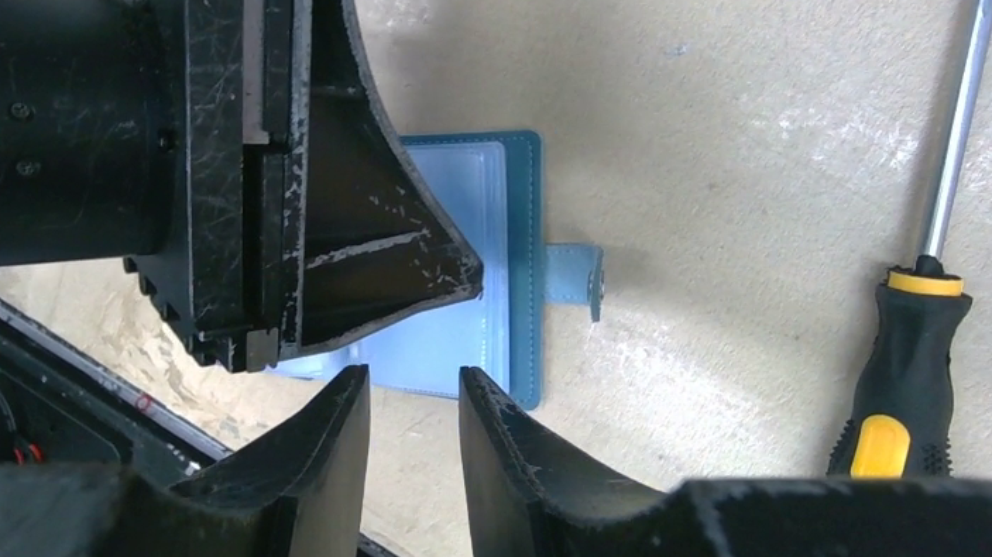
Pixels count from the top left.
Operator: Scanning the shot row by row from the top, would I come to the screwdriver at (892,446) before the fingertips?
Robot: No.
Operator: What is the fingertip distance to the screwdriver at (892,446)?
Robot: 5.5 inches.
